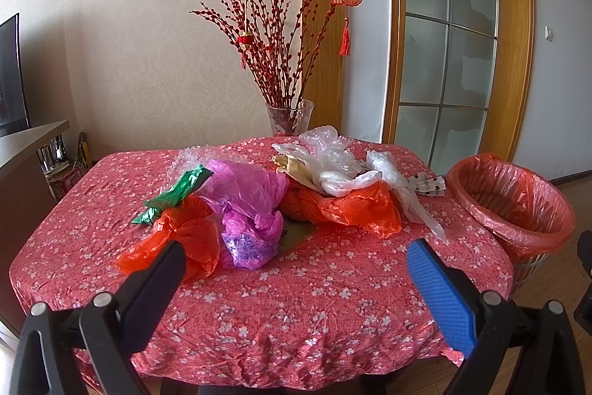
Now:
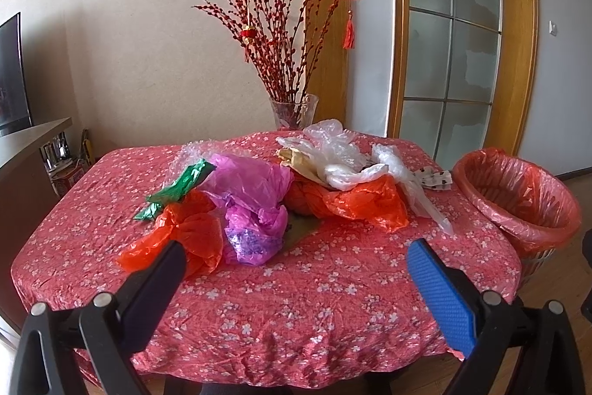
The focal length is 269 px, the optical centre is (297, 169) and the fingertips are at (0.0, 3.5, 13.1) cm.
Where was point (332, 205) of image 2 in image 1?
[327, 211]
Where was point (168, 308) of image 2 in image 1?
[167, 311]
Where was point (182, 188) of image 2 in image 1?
[179, 194]
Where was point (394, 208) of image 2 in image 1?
[387, 214]
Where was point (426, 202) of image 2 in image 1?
[419, 208]
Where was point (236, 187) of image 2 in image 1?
[232, 193]
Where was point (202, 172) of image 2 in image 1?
[199, 177]
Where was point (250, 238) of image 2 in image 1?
[247, 243]
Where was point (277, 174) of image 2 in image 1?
[273, 180]
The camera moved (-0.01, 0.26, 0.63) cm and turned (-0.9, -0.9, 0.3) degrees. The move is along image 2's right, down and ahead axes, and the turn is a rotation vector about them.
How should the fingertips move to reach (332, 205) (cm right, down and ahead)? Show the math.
Same point in image 1: (327, 211)
Lens distortion: small
Without the rotation = (327, 211) rotated by (0.9, 0.9, -0.3) degrees = (331, 207)
Parallax in y = 207 − 205 = 2 px, too small to triangulate
Depth ≈ 27.2 cm
Right of the camera = (x − centre x) × depth ÷ focal length = (332 − 297) × 27.2 ÷ 269 = 3.5 cm
Down from the camera = (y − centre y) × depth ÷ focal length = (205 − 169) × 27.2 ÷ 269 = 3.6 cm
From the fingertips = (right, down, depth) − fingertips = (3.5, 3.6, 27.2) − (0.0, 3.5, 13.1) = (3.5, 0.1, 14.1) cm
Would the fingertips close on that exact spot? no
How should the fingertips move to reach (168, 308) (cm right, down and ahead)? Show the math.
Same point in image 1: (167, 311)
Lens distortion: too large to triangulate
Depth ≈ 20.3 cm
Right of the camera ≈ -11.9 cm
Down from the camera ≈ 12.9 cm
From the fingertips = (right, down, depth) − fingertips = (-11.9, 12.9, 20.3) − (0.0, 3.5, 13.1) = (-11.9, 9.4, 7.2) cm
Would the fingertips close on that exact spot? no
